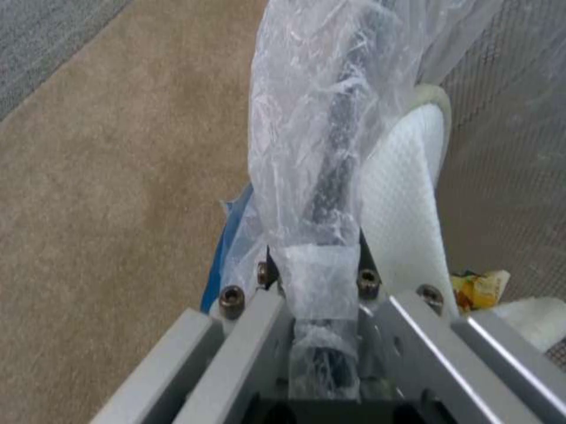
Operator: Need depth of the crinkly plastic bag seen at (319, 176) from the camera. No need to be exact.
Robot: 10 centimetres.
Operator: I'd like the distance from the camera to the point at (467, 384). No need to be exact.
Robot: 6 centimetres.
Operator: What depth would a depth sensor at the camera report for the point at (527, 62)? No need to be exact.
Robot: 17 centimetres.
Operator: Estimate how far from the lens the point at (65, 29) is. No need to be exact.
Robot: 52 centimetres.
Operator: Which of the point at (403, 362) and the point at (174, 129) is at the greater distance from the camera?
Robot: The point at (174, 129).
Operator: is the point at (135, 384) closer than 4 centimetres to the camera
Yes or no?
Robot: No.
Operator: Depth estimate for the point at (439, 102), please. No need to be exact.
Robot: 16 centimetres.
